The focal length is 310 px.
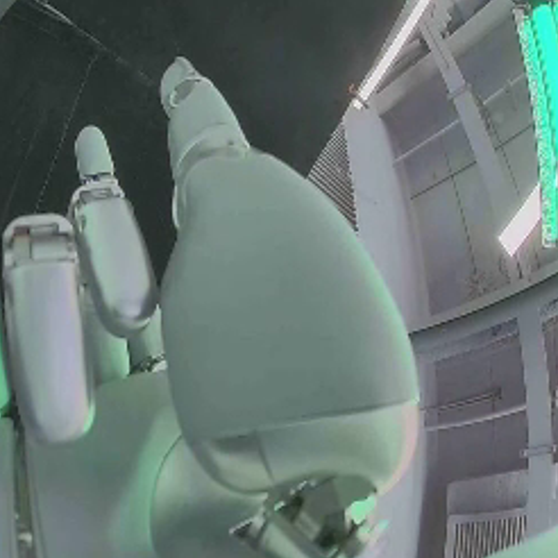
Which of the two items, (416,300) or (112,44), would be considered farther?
(416,300)

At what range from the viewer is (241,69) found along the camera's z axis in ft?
3.169

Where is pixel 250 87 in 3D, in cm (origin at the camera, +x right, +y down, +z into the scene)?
(-8.3, -55.2, 102.0)

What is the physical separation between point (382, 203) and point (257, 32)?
6.126ft

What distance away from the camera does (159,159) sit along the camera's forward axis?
0.903 m

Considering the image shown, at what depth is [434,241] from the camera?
9.395 ft

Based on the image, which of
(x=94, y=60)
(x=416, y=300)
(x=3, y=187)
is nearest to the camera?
(x=3, y=187)

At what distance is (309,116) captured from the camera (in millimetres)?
1168

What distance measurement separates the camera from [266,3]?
33.22 inches

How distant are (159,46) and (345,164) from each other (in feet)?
5.299

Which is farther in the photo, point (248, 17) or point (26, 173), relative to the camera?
point (248, 17)

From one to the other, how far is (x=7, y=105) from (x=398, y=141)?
356.9cm

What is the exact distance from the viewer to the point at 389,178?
2827 mm

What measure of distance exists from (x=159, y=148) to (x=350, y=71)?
2.553 feet

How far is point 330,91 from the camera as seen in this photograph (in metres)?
1.124

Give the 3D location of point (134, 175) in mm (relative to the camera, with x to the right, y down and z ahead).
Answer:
(-431, -243, 828)

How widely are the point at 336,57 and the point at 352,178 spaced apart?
3.999 ft

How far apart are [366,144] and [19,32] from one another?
2.619 metres

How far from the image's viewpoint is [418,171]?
3.121 meters

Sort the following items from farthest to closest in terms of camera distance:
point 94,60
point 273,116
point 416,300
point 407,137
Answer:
point 407,137 → point 416,300 → point 273,116 → point 94,60

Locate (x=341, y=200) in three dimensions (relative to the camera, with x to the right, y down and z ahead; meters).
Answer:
(0.405, -0.379, 1.945)

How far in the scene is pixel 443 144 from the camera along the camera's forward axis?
2877 mm
